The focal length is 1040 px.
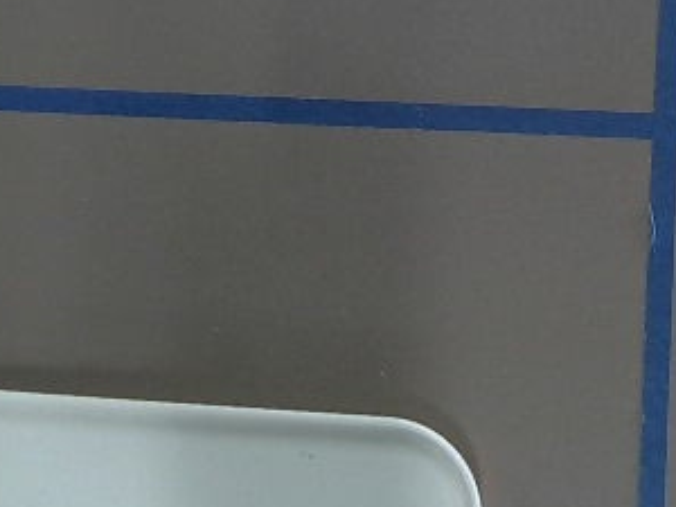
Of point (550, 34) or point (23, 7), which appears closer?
point (550, 34)

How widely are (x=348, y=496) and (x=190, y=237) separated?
0.114 m

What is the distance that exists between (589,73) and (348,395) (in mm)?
152

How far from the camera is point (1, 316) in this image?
0.414m

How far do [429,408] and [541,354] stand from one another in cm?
4.7

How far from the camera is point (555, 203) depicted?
15.14 inches

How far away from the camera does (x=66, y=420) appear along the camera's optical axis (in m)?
0.407

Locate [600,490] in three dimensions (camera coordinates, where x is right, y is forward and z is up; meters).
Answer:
(0.097, 0.382, -0.087)

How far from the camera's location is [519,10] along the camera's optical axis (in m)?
0.387

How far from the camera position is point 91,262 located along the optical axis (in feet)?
1.343

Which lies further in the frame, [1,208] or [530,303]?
[1,208]

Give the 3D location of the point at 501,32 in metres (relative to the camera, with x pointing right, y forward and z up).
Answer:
(0.062, 0.388, 0.084)

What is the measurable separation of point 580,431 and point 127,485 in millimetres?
170

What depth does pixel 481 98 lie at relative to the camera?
38.9 cm

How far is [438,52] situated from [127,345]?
163mm

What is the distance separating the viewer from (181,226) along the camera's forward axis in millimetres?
405

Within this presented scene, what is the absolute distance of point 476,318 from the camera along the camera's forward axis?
15.30 inches

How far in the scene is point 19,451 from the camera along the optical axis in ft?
1.344

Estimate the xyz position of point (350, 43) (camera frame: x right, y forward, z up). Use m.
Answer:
(0.005, 0.396, 0.080)

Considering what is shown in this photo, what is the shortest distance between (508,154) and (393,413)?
0.349ft
